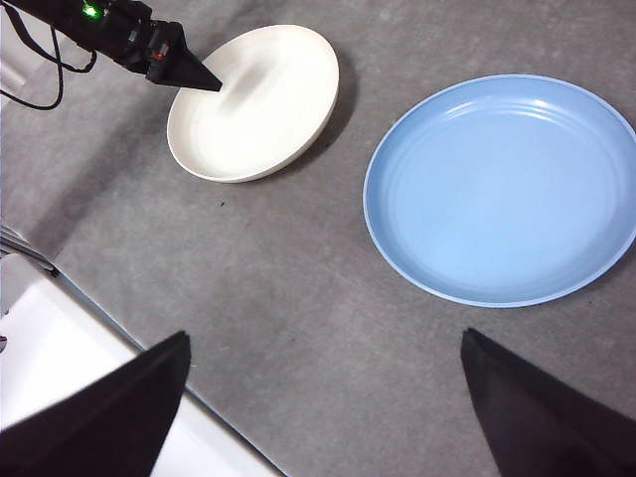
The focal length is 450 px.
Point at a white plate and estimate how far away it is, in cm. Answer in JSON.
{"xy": [233, 134], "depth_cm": 48.9}
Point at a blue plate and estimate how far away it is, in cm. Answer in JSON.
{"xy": [500, 186], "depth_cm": 35.5}
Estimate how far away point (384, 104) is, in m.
0.44
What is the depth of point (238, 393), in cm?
36.3
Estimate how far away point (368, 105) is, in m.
0.44
